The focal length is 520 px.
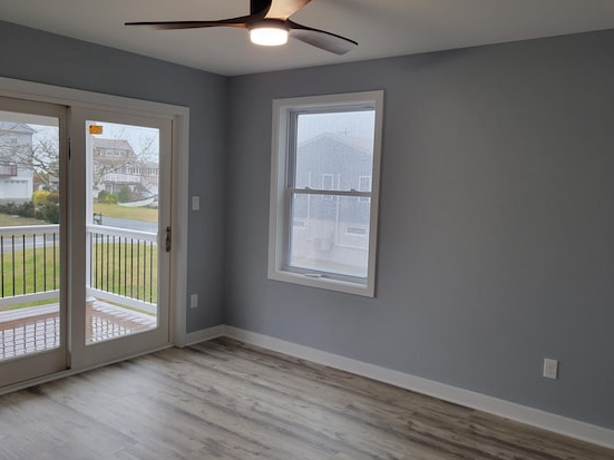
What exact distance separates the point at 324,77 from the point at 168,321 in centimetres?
247

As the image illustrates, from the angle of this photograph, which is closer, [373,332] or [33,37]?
[33,37]

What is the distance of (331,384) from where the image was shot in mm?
3872

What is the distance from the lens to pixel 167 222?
4.44 m

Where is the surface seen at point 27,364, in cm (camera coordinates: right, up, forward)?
(-194, -94, 357)

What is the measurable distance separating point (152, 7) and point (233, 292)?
2722 millimetres

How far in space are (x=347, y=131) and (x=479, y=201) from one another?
1238 millimetres

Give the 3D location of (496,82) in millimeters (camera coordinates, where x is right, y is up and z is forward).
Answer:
(1228, 953, 3406)

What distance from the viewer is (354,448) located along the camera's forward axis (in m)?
2.95

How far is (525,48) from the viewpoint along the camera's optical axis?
329 centimetres

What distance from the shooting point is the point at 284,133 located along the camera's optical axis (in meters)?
4.53

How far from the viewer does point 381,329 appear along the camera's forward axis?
3975 mm

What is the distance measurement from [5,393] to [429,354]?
2.91 meters

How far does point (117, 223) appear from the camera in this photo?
4.08 m

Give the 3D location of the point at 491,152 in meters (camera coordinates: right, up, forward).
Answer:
(1.21, 0.51, 3.44)

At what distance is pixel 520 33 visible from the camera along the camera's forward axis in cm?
316

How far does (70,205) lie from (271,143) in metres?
1.72

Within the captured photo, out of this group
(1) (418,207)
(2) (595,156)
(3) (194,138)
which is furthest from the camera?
(3) (194,138)

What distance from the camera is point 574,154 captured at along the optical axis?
3.15m

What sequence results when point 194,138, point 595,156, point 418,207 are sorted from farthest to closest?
point 194,138 > point 418,207 > point 595,156

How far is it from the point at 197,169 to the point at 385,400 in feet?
8.12
